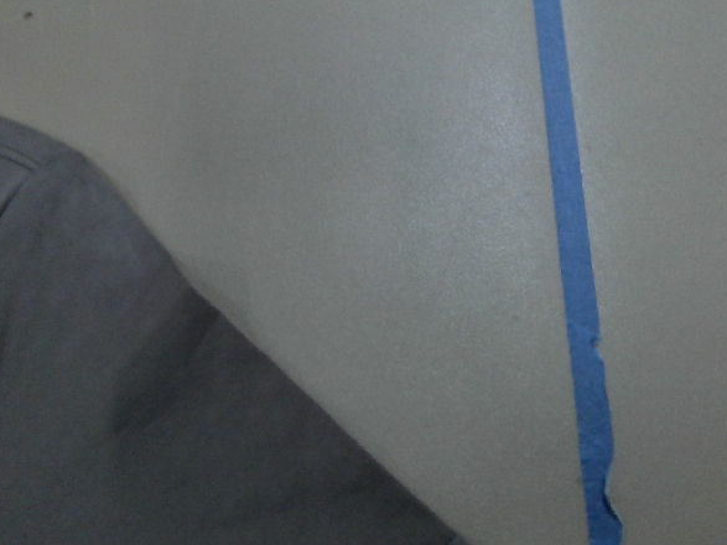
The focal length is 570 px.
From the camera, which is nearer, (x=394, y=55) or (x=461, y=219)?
(x=461, y=219)

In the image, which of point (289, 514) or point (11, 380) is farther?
point (11, 380)

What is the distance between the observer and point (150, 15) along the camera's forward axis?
241mm

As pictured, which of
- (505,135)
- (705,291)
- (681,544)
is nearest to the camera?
(681,544)

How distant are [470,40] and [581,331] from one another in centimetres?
11.9

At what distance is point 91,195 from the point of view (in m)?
0.21

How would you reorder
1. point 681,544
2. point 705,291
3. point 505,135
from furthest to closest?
point 505,135 → point 705,291 → point 681,544

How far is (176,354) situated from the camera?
0.628 ft

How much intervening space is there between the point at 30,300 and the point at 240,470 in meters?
0.10

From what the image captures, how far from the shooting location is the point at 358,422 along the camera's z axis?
0.589 ft

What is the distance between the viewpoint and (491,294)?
18.8cm

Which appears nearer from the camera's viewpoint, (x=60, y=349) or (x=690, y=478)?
(x=690, y=478)

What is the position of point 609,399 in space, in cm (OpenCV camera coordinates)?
(7.5, 3.9, 17.4)

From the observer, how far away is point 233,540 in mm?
171

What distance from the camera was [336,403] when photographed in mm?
182

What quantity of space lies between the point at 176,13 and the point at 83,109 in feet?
0.18

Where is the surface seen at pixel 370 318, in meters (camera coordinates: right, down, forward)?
(0.002, 0.015, 0.190)

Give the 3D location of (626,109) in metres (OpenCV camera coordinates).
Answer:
(0.094, -0.058, 0.205)

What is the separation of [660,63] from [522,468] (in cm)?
15.3

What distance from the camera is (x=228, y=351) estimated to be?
190 mm

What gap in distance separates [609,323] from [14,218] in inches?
8.41

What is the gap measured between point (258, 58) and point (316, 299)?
0.340 ft

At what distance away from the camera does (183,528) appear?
174 mm
